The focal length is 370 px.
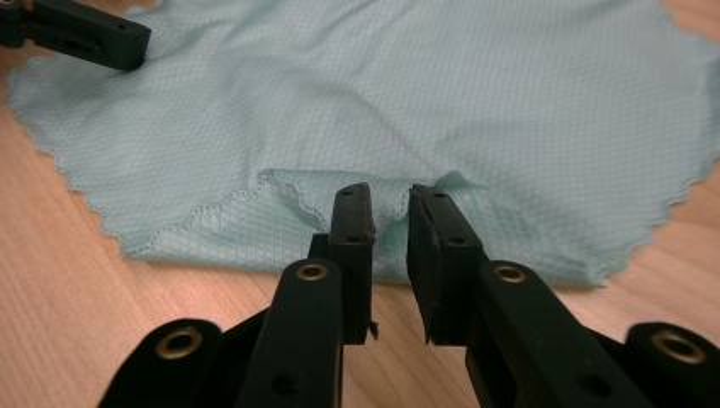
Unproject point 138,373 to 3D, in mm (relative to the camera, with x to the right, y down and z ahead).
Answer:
(-30, 23, 50)

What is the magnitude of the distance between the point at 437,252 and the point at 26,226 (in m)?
0.165

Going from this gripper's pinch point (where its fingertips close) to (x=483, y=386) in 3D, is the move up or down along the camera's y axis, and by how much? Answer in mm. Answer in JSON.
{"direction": "down", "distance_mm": 27}

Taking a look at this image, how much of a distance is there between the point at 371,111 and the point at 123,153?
0.108 metres

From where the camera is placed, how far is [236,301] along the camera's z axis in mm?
129

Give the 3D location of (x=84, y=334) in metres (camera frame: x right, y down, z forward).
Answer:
(-0.096, 0.045, 0.128)

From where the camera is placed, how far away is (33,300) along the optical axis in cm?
13.4

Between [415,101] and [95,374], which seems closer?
[95,374]

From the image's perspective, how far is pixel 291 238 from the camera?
112 millimetres

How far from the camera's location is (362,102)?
0.157m

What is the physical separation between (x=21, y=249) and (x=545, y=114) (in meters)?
0.218

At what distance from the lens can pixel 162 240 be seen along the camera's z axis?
0.423 ft

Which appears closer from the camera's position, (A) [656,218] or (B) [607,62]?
(A) [656,218]

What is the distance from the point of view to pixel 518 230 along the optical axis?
0.118m

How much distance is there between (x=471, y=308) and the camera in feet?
0.244

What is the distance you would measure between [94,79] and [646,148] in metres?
0.248

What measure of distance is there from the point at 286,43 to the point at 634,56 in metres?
0.160

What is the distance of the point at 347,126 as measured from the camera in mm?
152

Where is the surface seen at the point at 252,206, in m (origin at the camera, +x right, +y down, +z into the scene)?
(-0.031, 0.001, 0.107)

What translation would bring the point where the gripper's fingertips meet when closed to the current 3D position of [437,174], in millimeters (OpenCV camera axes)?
(21, -18, 28)

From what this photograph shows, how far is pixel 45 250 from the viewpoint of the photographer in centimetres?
14.2

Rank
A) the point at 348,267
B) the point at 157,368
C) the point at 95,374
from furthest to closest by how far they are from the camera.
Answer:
the point at 95,374
the point at 348,267
the point at 157,368

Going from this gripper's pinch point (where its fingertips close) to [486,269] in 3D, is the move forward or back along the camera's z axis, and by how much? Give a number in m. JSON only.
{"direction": "back", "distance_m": 0.042}

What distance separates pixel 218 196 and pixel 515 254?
0.111 m

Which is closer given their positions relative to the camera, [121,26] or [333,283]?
[333,283]

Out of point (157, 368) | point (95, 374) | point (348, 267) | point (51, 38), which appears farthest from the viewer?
point (51, 38)

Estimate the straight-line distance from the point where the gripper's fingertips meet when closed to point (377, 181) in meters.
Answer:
0.021
